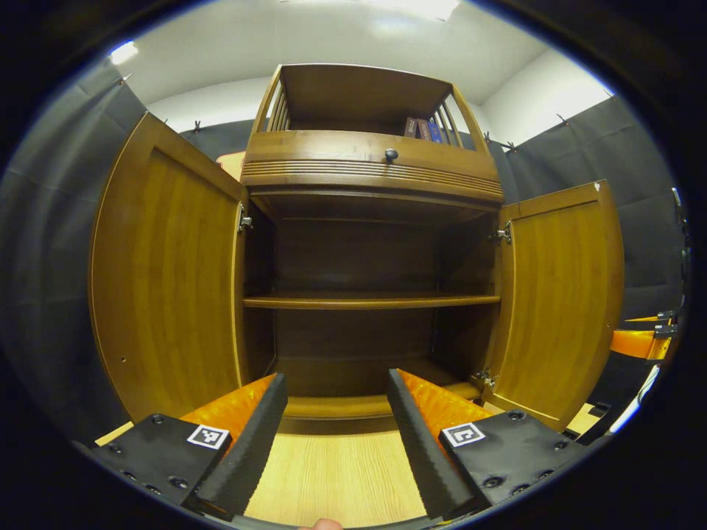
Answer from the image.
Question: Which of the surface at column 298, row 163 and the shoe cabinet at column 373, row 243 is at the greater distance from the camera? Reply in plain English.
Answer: Depth comparison of the surface at column 298, row 163 and the shoe cabinet at column 373, row 243: the farther is the shoe cabinet at column 373, row 243.

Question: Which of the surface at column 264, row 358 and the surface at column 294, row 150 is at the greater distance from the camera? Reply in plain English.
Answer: Depth comparison of the surface at column 264, row 358 and the surface at column 294, row 150: the farther is the surface at column 264, row 358.

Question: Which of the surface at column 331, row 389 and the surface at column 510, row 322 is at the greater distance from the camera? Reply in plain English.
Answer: Depth comparison of the surface at column 331, row 389 and the surface at column 510, row 322: the farther is the surface at column 331, row 389.

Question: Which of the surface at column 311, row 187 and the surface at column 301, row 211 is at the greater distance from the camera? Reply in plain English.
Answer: Depth comparison of the surface at column 311, row 187 and the surface at column 301, row 211: the farther is the surface at column 301, row 211.

